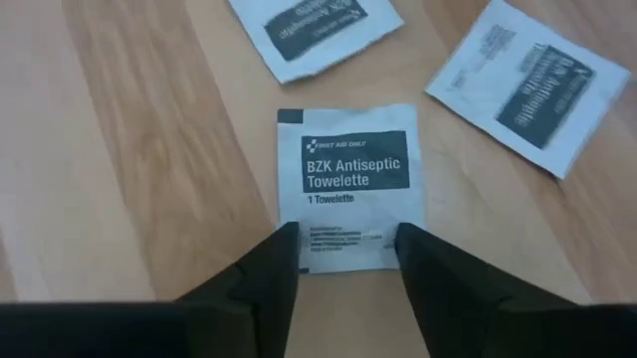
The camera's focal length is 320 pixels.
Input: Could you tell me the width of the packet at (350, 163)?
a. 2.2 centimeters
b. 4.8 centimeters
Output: b. 4.8 centimeters
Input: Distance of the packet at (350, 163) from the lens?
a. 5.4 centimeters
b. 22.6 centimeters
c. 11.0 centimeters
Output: c. 11.0 centimeters
